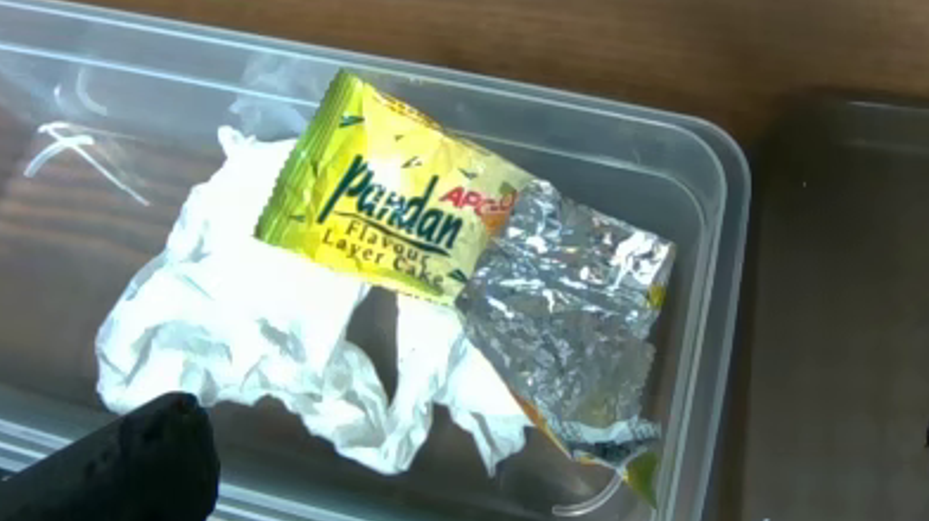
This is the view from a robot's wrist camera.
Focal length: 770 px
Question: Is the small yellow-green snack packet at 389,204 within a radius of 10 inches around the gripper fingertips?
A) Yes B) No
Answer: A

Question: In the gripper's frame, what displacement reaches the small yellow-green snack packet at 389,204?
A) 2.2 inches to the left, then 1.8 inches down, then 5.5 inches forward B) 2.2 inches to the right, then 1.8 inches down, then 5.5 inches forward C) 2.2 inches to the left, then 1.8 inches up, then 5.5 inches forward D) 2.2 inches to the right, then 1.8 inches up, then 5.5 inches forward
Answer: A

